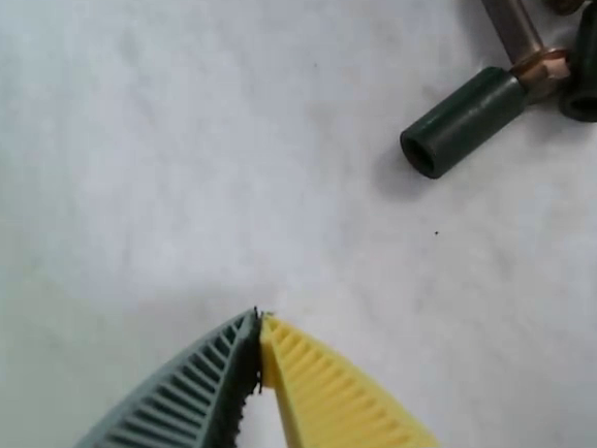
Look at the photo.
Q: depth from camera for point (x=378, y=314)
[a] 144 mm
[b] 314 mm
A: a
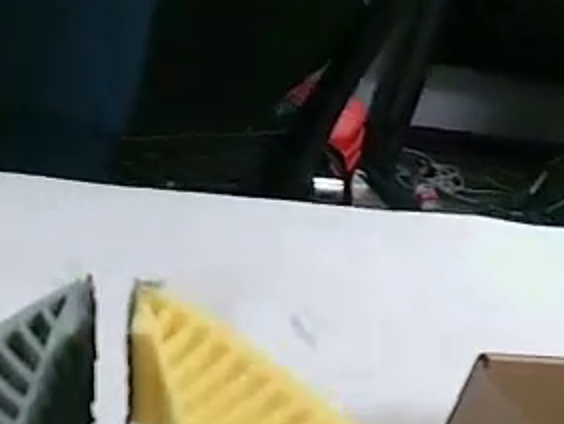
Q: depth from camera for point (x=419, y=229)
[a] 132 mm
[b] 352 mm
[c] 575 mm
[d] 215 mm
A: c
